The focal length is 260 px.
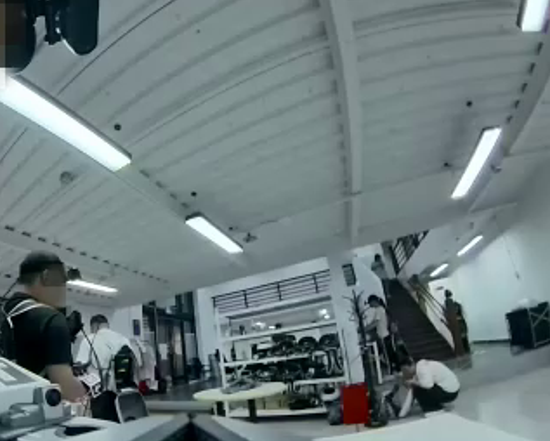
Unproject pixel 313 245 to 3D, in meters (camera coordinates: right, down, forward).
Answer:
(0.664, 0.422, 4.682)

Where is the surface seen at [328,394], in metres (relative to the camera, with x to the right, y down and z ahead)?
(0.932, 2.463, 3.405)

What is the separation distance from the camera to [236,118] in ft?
6.955

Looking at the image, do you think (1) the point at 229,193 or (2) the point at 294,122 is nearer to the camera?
(2) the point at 294,122

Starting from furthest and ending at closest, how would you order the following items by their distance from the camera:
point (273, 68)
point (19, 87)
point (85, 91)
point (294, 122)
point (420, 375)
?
point (420, 375)
point (294, 122)
point (273, 68)
point (85, 91)
point (19, 87)

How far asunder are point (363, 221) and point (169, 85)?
136.73 inches

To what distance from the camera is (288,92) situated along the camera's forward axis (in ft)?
6.688

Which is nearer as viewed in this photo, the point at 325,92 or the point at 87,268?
the point at 325,92

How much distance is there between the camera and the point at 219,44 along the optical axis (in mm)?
1557

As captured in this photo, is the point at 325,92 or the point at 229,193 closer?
the point at 325,92

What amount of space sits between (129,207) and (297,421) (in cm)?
368.4

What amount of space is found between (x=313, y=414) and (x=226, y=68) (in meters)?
4.331

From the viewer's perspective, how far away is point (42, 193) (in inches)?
77.75

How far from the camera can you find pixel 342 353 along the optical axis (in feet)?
11.750

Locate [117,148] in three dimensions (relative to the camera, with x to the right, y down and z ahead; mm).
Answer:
(-996, -527, 1540)

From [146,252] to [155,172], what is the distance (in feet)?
5.762

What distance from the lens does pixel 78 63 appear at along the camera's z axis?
4.170ft

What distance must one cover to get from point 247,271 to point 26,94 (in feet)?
13.506

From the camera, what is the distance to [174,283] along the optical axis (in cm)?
439.8

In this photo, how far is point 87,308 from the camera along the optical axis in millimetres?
3912

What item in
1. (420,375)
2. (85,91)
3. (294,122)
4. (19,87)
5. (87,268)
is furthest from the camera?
(87,268)

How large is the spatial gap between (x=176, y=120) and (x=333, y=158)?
1.624 m

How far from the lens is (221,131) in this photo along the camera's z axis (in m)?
2.177
